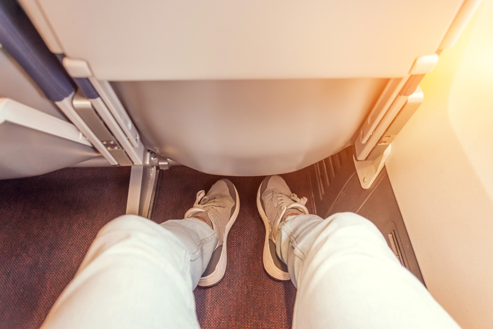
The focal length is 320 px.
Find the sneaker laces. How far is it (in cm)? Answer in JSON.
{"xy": [285, 206], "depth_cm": 78.6}
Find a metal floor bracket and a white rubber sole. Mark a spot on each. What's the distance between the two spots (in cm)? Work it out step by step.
Metal floor bracket: pixel (145, 184), depth ≈ 83.6 cm
White rubber sole: pixel (223, 256), depth ≈ 81.4 cm
Offset in the image plane ≈ 27.1 cm
Depth offset = 83.6 − 81.4 = 2.2 cm
Total distance = √(offset in the image plane² + depth offset²) = √(27.1² + 2.2²) = 27.2 cm
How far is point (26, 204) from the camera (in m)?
0.901
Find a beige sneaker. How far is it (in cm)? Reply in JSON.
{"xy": [219, 222], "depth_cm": 82.5}
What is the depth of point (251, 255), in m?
0.863
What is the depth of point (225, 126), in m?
0.505
